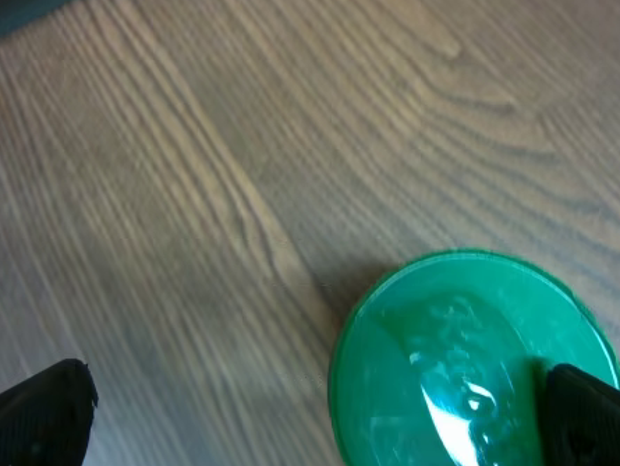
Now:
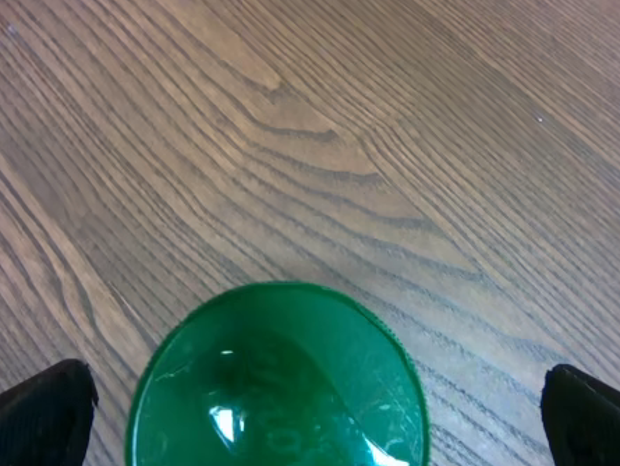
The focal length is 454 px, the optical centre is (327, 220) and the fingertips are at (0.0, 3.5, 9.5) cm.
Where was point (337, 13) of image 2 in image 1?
out of view
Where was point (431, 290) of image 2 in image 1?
[604, 278]
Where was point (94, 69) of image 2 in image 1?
[279, 22]
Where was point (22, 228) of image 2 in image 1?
[211, 167]
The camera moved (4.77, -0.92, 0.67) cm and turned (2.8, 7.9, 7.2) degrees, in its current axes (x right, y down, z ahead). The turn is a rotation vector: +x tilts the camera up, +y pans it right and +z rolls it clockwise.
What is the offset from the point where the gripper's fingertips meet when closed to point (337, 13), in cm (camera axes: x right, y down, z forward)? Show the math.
Match in image 1: out of view, so can't triangulate
Depth by eye: about 24.3 cm
Right of the camera = (x - centre x) * depth / focal length = (337 - 327) * 24.3 / 454 = 0.5 cm
Down from the camera = (y - centre y) * depth / focal length = (13 - 220) * 24.3 / 454 = -11.1 cm
Offset = (right, down, depth) - fingertips = (0.5, -11.1, 24.3) - (0.0, 3.5, 9.5) = (0.5, -14.6, 14.8) cm
Would the fingertips close on that exact spot? no
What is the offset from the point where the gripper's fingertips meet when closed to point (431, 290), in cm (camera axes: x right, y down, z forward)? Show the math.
Match in image 1: (604, 278)
Lens distortion: small
Corrected for the turn = (604, 278) rotated by (-2.8, -7.9, -7.2) degrees = (532, 267)
Parallax in x = 532 - 431 = 101 px
Pixels from centre = 532 - 327 = 205 px
Depth = (focal length * move right - pixels from centre * move ahead) / parallax = (454 * 4.77 - 205 * 0.67) / 101 = (2165.58 - 137.35) / 101 = 2028.23 / 101 = 20.1 cm
Right of the camera = (x - centre x) * depth / focal length = (431 - 327) * 20.1 / 454 = 4.6 cm
Down from the camera = (y - centre y) * depth / focal length = (290 - 220) * 20.1 / 454 = 3.1 cm
Offset = (right, down, depth) - fingertips = (4.6, 3.1, 20.1) - (0.0, 3.5, 9.5) = (4.6, -0.4, 10.6) cm
Would the fingertips close on that exact spot? no
